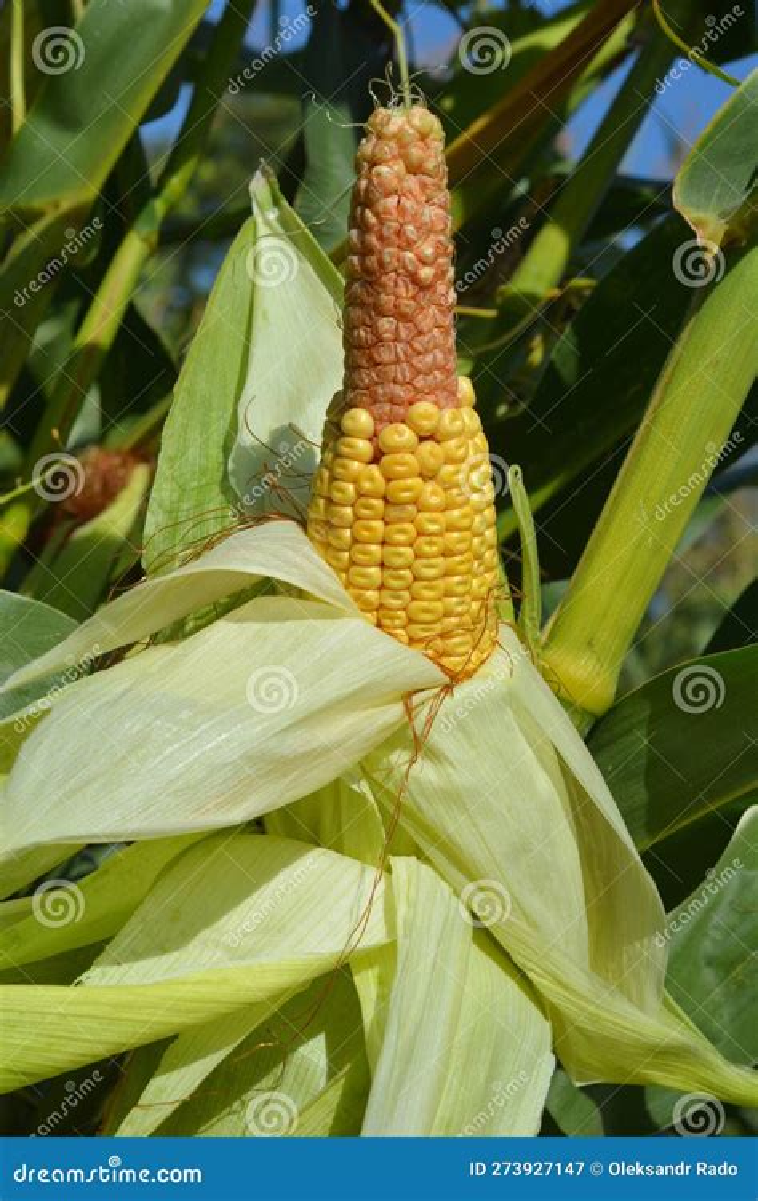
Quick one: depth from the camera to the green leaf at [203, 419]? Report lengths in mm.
Roughly 589 mm.
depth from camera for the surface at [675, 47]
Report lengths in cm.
Roughly 70.5 cm.
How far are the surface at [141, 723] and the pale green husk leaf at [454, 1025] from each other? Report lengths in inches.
Roughly 4.3 in.
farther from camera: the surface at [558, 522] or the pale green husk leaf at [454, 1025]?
The surface at [558, 522].
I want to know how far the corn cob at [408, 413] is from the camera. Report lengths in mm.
Roughly 515 mm.
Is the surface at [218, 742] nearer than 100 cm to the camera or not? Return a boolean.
True
